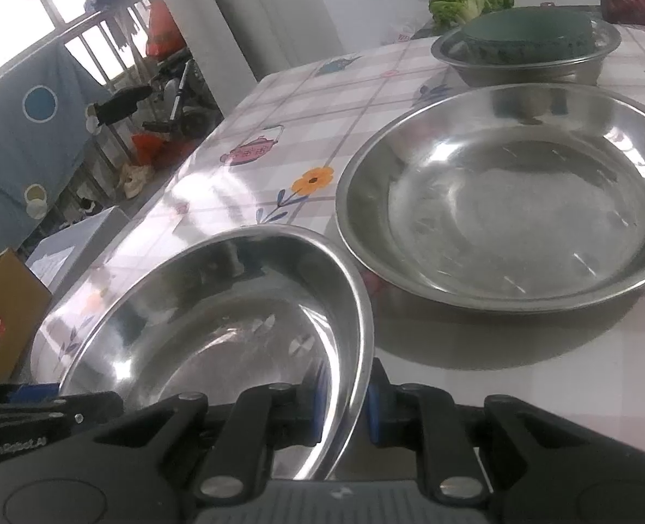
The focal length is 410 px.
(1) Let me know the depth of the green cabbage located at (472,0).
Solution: 54.4 cm
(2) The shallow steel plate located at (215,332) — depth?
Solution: 20.0 cm
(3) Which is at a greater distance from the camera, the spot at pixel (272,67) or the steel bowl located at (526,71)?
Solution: the spot at pixel (272,67)
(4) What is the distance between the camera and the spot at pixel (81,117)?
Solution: 198.1 cm
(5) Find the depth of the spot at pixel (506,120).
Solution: 24.4 cm
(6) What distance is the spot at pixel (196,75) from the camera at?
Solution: 179.3 cm
